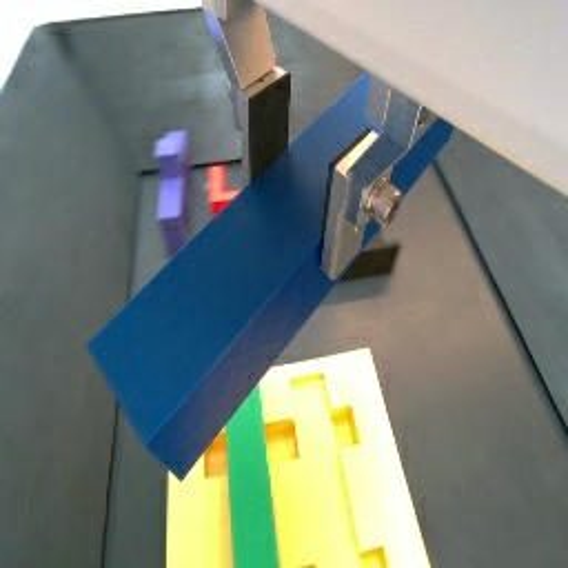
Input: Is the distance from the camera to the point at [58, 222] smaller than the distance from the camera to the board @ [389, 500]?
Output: No.
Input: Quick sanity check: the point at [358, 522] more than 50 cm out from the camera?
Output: No.
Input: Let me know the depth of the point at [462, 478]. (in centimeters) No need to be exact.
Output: 39
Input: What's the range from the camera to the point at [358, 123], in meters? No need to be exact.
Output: 0.18
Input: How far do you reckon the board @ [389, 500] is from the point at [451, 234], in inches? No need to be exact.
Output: 14
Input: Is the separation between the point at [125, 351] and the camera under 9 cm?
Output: No.
